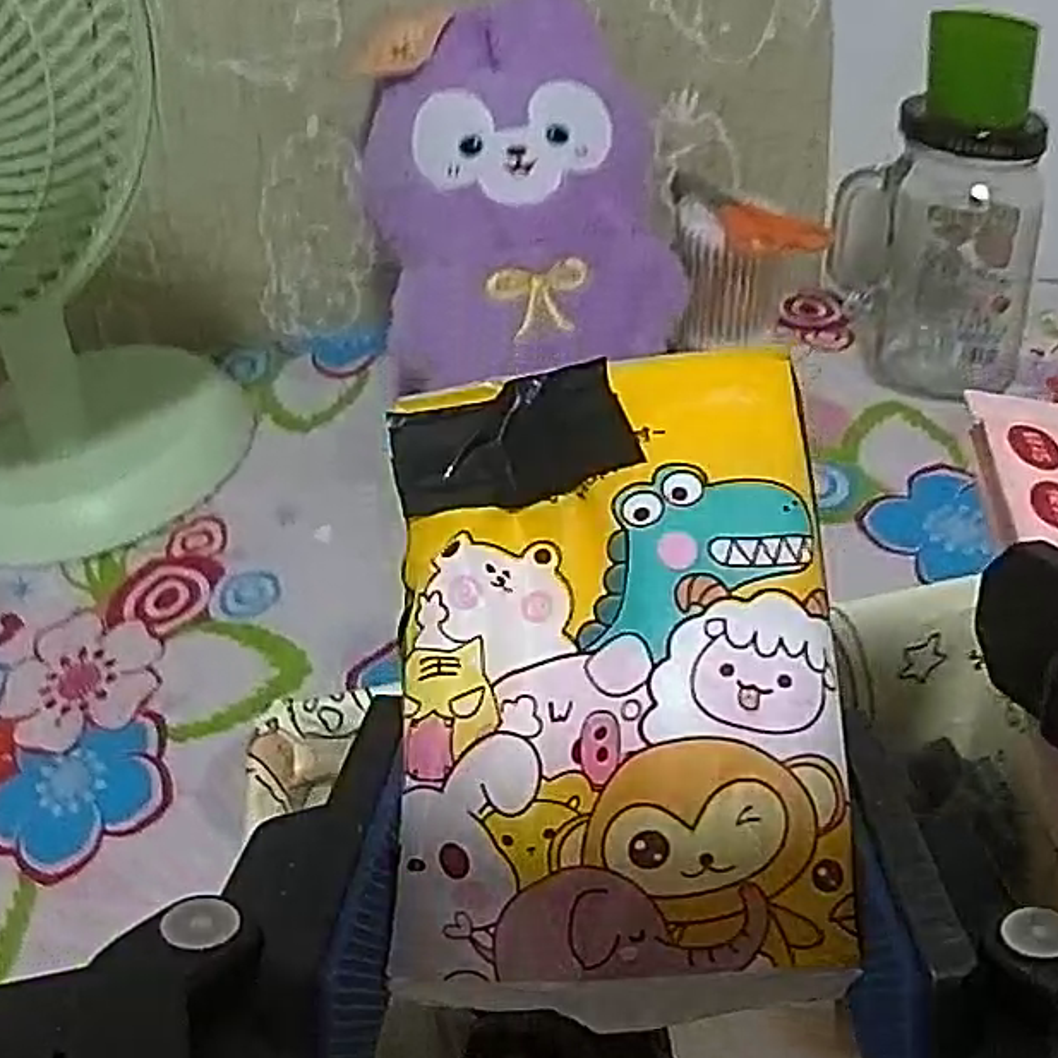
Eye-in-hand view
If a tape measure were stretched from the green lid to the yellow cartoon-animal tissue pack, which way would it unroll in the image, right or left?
left

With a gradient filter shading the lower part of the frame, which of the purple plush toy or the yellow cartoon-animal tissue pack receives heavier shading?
the yellow cartoon-animal tissue pack

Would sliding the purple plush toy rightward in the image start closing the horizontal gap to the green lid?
yes

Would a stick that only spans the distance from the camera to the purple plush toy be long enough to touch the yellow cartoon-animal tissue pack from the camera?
yes

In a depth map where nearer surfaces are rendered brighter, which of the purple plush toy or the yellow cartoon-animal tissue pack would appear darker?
the purple plush toy

